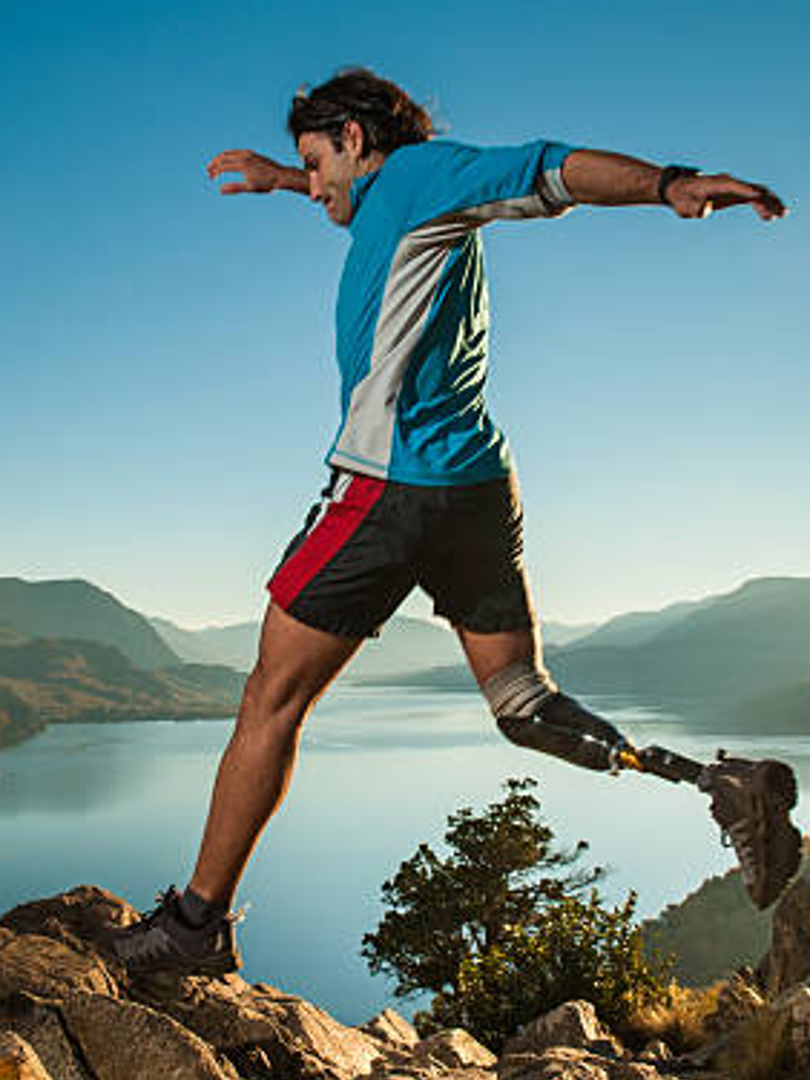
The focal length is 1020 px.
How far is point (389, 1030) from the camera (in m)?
5.760
